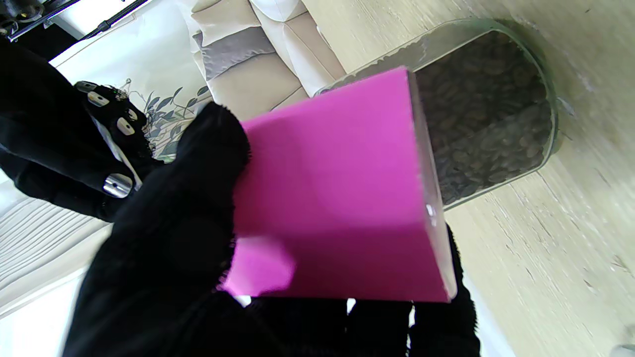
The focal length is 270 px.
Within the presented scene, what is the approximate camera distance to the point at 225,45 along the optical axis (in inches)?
28.92

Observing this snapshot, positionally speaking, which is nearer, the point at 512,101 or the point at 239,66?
the point at 512,101

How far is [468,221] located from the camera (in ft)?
1.196

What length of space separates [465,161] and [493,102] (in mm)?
33

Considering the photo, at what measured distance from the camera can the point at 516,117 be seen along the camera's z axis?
14.1 centimetres

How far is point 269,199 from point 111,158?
0.449 ft

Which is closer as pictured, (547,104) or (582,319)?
(547,104)

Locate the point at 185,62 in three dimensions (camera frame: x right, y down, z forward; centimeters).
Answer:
(-34.5, -34.2, 76.4)

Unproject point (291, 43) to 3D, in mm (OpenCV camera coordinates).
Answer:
(-39, -357, 691)

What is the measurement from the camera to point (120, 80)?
31.38 inches

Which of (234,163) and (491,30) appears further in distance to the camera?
(491,30)

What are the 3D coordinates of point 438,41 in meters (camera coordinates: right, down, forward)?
(0.081, -0.088, 0.166)

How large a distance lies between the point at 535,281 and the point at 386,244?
11.51 inches

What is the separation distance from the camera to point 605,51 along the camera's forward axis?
0.115 meters

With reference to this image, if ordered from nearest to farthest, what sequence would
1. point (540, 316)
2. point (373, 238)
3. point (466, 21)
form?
point (373, 238) < point (466, 21) < point (540, 316)

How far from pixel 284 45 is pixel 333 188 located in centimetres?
71.5

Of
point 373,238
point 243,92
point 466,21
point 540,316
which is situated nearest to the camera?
point 373,238

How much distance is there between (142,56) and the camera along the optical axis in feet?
2.638

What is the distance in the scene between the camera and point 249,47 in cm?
71.7

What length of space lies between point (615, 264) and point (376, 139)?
20.1cm

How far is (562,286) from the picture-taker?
0.741 ft

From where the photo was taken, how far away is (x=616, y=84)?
117mm

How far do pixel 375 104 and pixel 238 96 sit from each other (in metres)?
0.631
